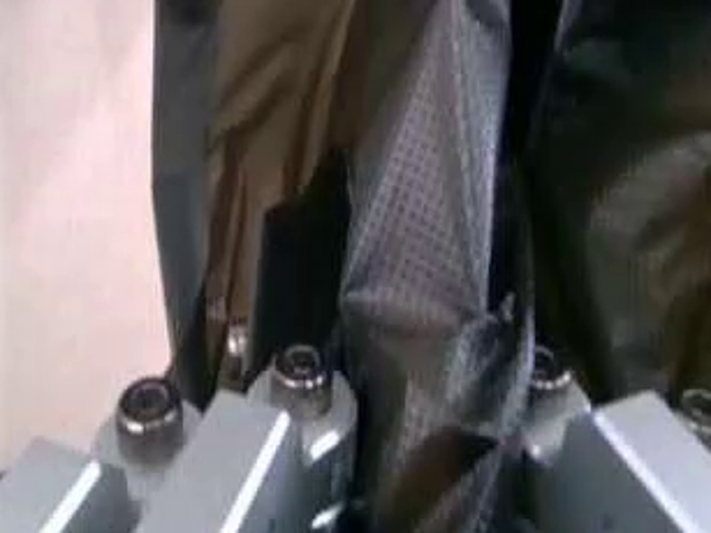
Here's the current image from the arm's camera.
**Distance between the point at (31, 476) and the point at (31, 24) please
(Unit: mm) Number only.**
298

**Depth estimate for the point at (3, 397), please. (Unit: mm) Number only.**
435

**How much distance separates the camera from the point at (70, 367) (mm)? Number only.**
448

